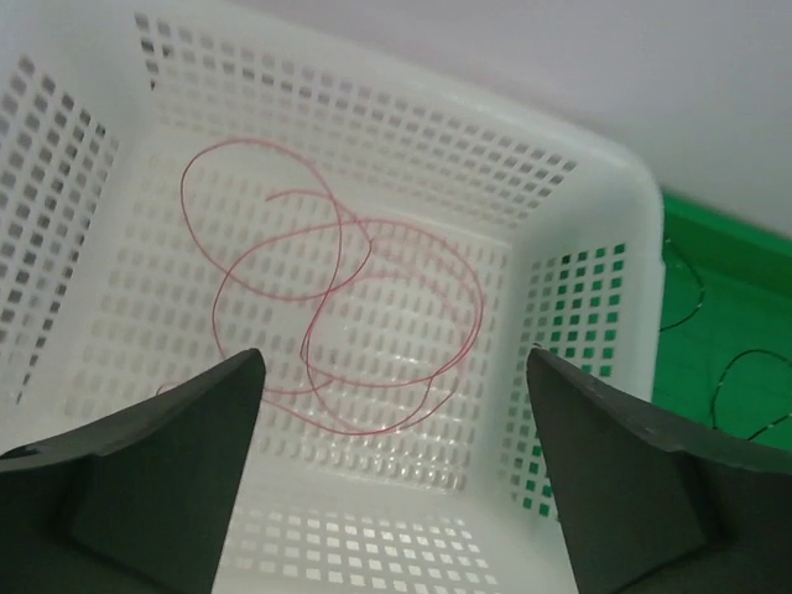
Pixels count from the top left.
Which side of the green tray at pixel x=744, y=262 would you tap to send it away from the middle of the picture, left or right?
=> left
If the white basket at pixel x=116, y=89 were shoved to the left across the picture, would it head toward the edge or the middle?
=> the edge
